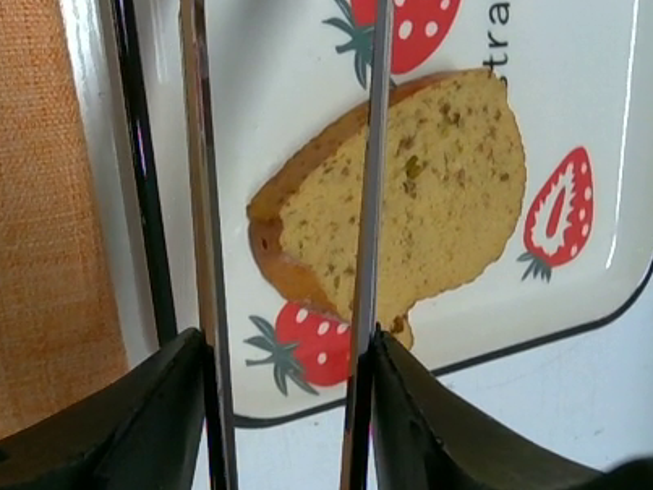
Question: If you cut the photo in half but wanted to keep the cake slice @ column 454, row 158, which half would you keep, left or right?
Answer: right

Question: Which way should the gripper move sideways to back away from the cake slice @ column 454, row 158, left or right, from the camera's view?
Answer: left

